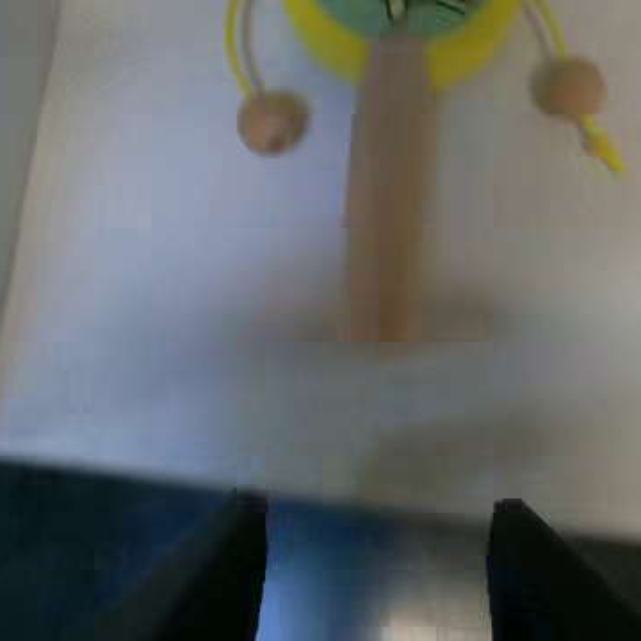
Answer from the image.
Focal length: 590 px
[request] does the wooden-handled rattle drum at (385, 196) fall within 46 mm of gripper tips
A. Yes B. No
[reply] B
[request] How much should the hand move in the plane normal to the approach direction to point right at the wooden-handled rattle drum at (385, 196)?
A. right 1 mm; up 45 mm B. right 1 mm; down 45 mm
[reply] A
